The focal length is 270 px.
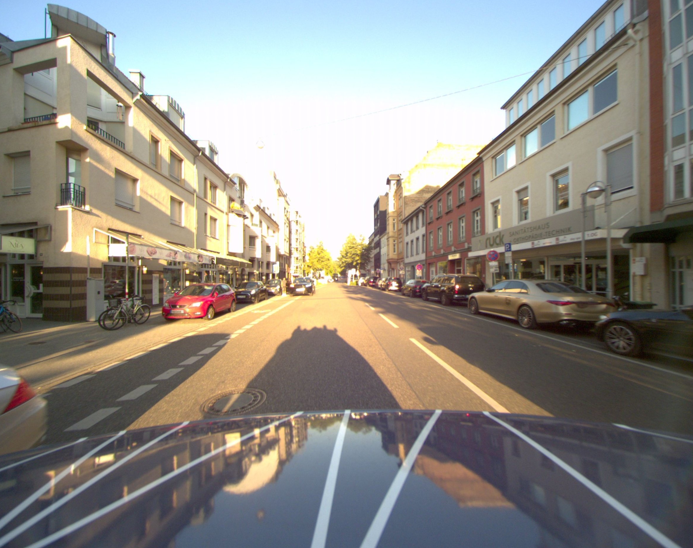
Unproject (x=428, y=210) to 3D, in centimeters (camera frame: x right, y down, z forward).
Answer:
(911, -705, 2969)

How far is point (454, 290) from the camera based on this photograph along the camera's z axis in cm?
1378

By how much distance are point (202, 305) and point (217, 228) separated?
558 inches

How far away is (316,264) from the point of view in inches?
2060

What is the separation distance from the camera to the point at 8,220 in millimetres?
10576

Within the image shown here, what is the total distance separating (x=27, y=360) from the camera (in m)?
5.99

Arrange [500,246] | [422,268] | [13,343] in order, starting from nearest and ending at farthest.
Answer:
[13,343]
[500,246]
[422,268]

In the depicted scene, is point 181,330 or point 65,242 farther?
point 65,242

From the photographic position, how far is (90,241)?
10.8 metres

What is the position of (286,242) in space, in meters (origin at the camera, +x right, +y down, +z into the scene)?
(-10.89, -5.79, 49.73)

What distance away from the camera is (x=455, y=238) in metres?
22.9

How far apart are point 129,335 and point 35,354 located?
206cm

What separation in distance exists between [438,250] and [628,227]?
1747cm

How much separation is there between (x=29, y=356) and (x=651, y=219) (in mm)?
17749

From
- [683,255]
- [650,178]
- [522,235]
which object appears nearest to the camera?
[683,255]

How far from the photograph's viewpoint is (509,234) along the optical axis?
1388cm

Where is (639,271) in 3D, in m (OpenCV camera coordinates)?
(9.71, -0.07, 8.81)

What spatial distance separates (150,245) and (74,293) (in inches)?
193

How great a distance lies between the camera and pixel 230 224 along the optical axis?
81.2 feet

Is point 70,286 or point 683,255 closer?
point 683,255

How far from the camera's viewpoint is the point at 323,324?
9.47 metres

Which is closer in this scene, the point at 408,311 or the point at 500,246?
the point at 408,311

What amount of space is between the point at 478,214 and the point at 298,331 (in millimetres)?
17284
